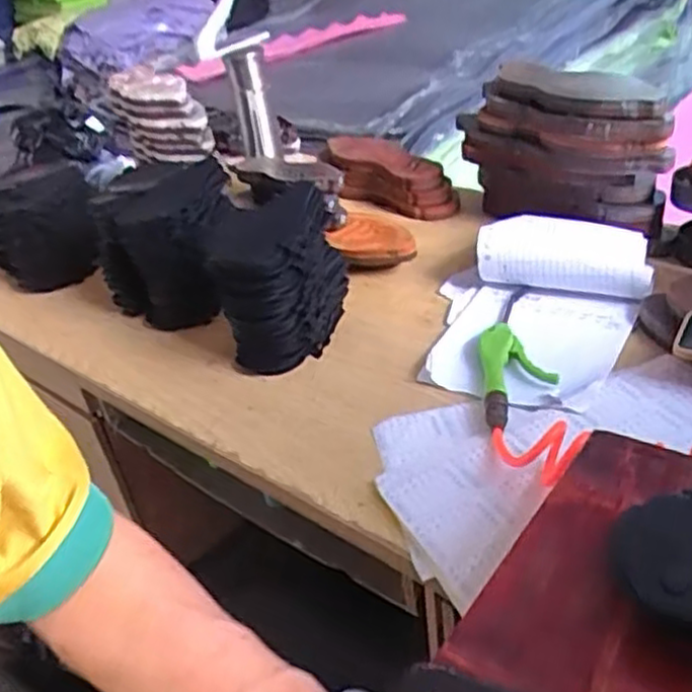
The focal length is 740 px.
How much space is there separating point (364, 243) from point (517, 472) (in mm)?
461

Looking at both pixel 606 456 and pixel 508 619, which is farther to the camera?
pixel 606 456

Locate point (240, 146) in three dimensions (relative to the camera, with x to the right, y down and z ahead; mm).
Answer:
(-199, -378, 1392)

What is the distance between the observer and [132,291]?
97.2 cm

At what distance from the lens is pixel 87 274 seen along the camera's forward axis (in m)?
1.129

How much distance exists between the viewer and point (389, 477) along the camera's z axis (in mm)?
686

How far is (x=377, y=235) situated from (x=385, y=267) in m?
0.055

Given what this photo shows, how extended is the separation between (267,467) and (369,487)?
110 mm

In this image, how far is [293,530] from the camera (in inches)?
33.83

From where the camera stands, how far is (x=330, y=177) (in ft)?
3.377

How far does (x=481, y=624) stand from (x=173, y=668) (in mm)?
215

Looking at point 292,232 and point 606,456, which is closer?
point 606,456

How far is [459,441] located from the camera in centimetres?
72.6

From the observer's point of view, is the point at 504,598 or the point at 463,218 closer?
the point at 504,598

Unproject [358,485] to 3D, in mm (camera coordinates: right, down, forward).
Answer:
(11, 130, 687)

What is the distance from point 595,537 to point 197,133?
0.999 meters

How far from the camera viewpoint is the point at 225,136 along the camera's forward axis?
1387 millimetres

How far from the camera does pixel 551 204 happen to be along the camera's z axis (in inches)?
41.14

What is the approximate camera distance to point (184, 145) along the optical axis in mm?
1296

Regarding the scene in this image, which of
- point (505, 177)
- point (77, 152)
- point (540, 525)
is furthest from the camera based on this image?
point (77, 152)

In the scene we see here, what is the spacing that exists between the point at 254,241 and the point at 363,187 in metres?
0.478

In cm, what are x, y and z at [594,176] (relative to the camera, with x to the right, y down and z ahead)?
(32.3, -22.0, 95.8)

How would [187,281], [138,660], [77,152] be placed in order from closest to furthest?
[138,660], [187,281], [77,152]
